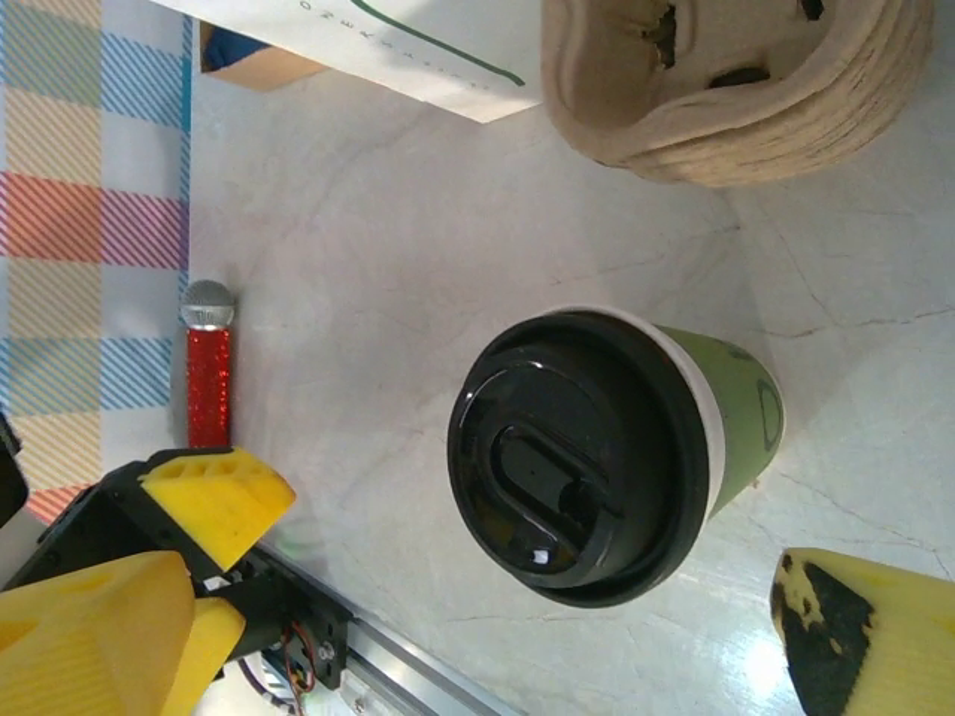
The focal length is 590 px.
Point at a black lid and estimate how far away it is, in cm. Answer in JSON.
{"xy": [578, 466], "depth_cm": 15.8}
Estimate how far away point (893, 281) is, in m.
0.215
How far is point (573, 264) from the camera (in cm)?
31.3
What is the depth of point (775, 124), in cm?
16.2
